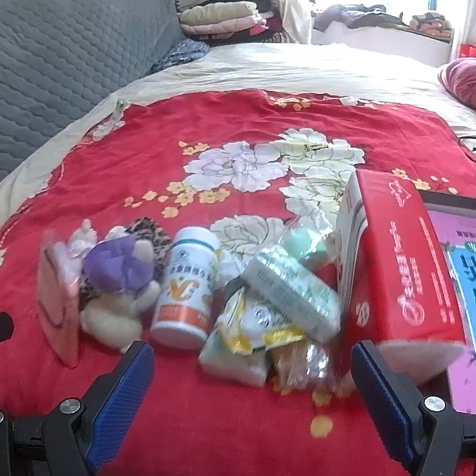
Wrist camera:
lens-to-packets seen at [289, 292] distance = 19.5 centimeters
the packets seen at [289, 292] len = 7.6 centimeters
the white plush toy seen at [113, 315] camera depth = 23.0 centimeters
